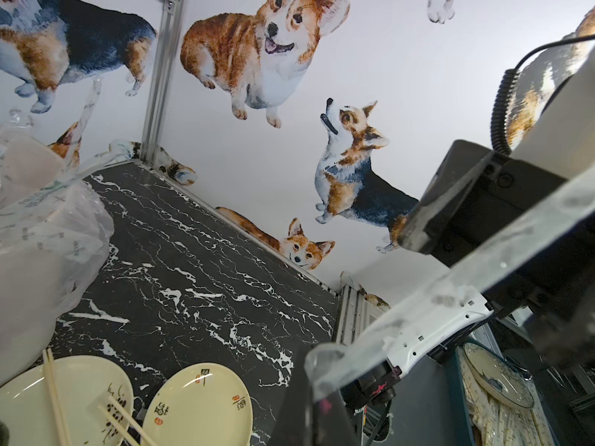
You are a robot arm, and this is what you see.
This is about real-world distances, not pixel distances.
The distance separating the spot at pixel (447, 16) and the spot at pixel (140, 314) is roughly 77.1 centimetres.
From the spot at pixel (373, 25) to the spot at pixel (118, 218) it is 67.2 centimetres.
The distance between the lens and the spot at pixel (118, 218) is 57.7 centimetres.
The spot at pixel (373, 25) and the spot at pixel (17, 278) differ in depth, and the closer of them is the spot at pixel (17, 278).
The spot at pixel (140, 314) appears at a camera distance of 45.6 centimetres.
